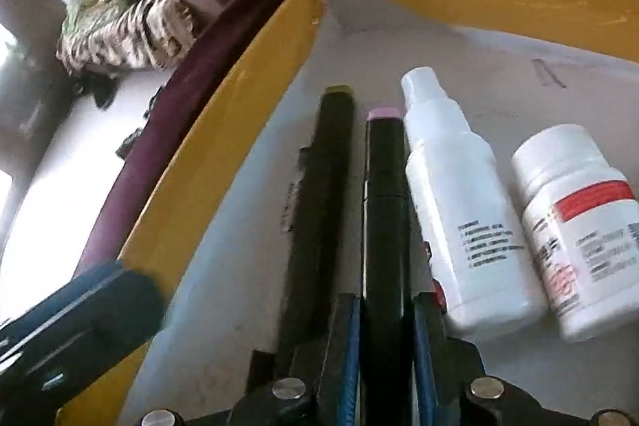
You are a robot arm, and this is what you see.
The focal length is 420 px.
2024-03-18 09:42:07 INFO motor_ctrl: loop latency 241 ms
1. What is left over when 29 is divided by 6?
The remainder is 5, because 6 times 4 is 24.
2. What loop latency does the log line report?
The log line reports a loop latency of 241 ms.
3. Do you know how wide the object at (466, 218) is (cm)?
2.5 centimeters
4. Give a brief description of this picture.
A gripper reaches into a pale container with a yellow rim, where two dark marker-like objects lie beside two white bottles.
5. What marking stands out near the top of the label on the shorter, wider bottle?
It has a red band across it.
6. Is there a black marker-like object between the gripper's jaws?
Yes, a black marker-like object with a pinkish-purple end is between the jaws.
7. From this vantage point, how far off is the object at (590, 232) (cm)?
9.3 centimeters
